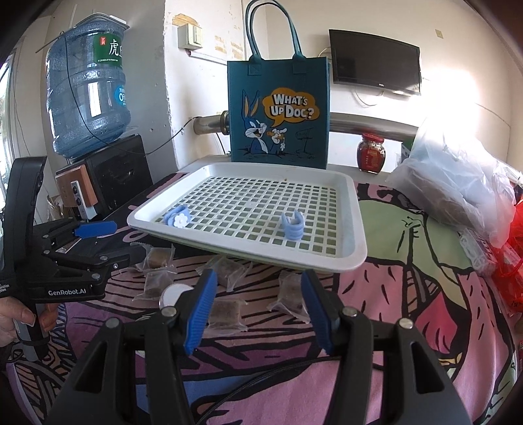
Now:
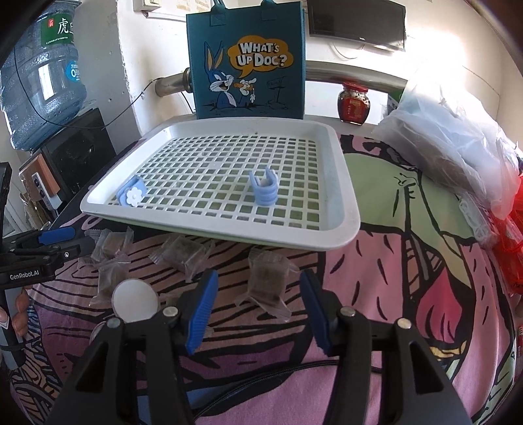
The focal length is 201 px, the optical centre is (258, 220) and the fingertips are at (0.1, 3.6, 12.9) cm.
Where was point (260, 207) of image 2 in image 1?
[289, 241]
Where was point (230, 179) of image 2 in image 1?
[264, 217]
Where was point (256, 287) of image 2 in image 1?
[284, 298]
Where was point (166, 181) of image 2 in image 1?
[208, 213]
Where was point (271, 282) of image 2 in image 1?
[296, 295]
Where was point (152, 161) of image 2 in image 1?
[193, 194]
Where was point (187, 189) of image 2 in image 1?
[227, 222]
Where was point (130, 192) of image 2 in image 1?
[178, 217]
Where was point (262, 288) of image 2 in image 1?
[289, 298]
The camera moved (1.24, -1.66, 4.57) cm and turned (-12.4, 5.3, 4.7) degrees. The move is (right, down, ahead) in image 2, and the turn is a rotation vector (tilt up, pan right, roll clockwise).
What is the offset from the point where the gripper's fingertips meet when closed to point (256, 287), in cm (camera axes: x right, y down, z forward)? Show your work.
In image 1: (284, 298)
Lens distortion: small
Without the rotation = (284, 298) rotated by (12.4, -5.3, -4.7) degrees = (268, 249)
Parallax in y = 249 - 287 = -38 px
Pixels from centre = 249 - 220 = 29 px
Depth = (focal length × move down - pixels from centre × move ahead) / parallax = (201 × (-1.66) - 29 × 4.57) / (-38) = (-333.66 - 132.53) / (-38) = -466.19 / (-38) = 12.3 cm
Right of the camera ≈ -0.1 cm
Down from the camera ≈ 4.3 cm
From the fingertips = (right, down, depth) - fingertips = (-0.1, 4.3, 12.3) - (0.1, 3.6, 12.9) = (-0.2, 0.7, -0.6) cm
Between the fingers? yes
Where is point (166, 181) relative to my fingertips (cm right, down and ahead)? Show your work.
In image 1: (208, 213)
Lens distortion: too large to triangulate
Depth ≈ 23.5 cm
Right of the camera ≈ -11.9 cm
Down from the camera ≈ -5.0 cm
From the fingertips = (right, down, depth) - fingertips = (-11.9, -5.0, 23.5) - (0.1, 3.6, 12.9) = (-12.0, -8.6, 10.6) cm
Between the fingers? no
